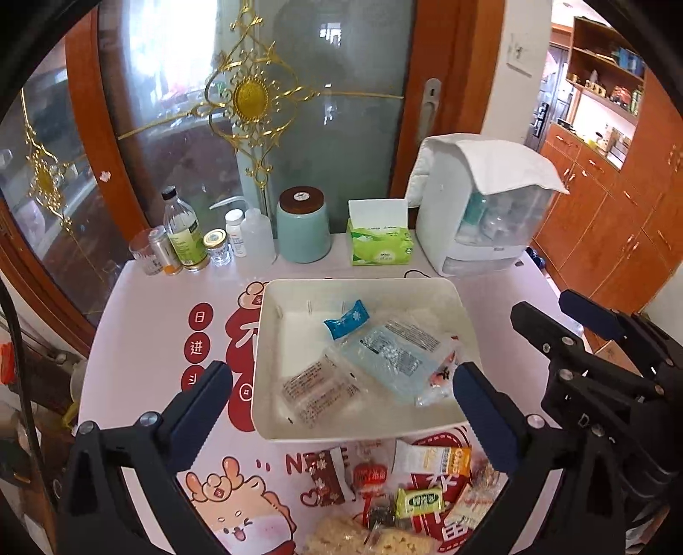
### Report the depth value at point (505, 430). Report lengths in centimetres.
It's 6.2 centimetres away.

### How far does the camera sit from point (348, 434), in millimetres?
342 millimetres or so.

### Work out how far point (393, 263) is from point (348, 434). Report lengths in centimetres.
35.3 centimetres

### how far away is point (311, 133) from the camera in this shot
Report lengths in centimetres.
Roughly 45.4 centimetres from the viewpoint.

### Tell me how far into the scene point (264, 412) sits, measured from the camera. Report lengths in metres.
It's roughly 0.321 metres from the lens.

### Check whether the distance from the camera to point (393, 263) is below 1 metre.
yes

